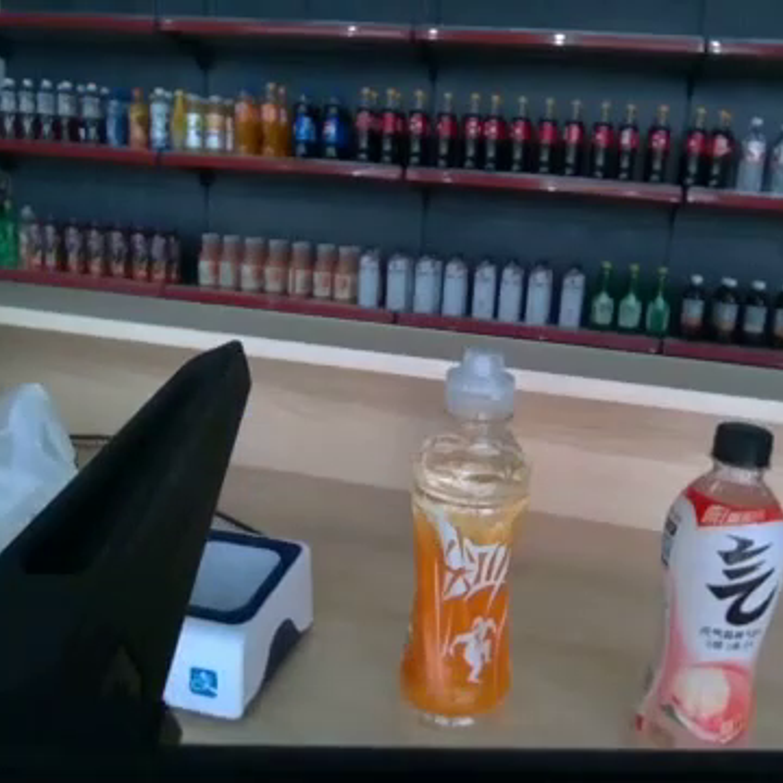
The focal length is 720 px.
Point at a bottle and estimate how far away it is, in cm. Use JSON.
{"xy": [727, 547], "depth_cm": 34.0}
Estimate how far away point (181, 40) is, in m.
2.156
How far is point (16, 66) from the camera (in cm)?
243.5
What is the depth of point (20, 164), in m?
2.474
